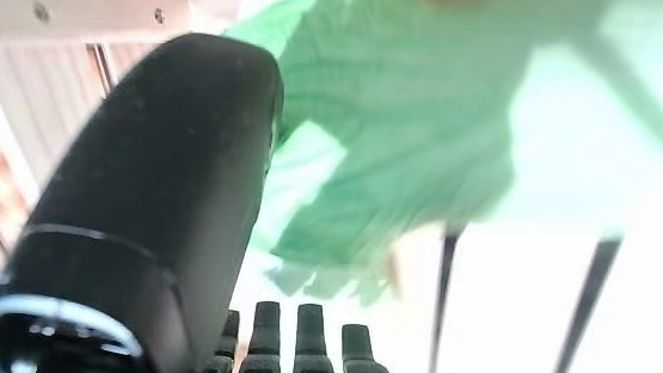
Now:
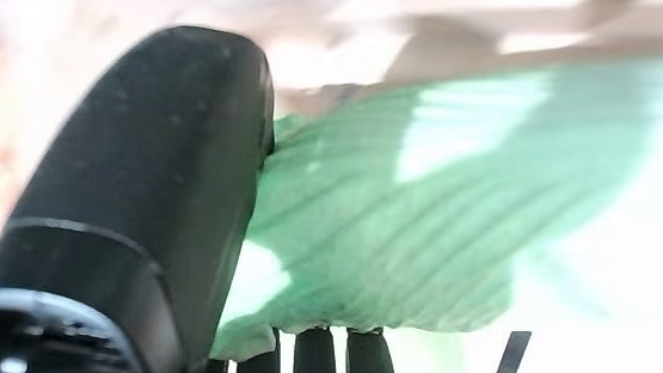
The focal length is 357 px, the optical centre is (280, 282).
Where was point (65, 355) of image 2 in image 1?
on the gripper
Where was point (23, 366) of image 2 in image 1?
on the gripper
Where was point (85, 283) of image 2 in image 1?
on the gripper
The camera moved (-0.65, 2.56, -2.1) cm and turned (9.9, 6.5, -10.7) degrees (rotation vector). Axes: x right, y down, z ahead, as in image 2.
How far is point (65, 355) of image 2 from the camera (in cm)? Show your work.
Match in image 1: it moves with the camera, so can't triangulate
Estimated depth ~ 4.8 cm
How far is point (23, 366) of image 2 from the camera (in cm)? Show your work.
Match in image 1: it moves with the camera, so can't triangulate
Estimated depth ~ 4.8 cm
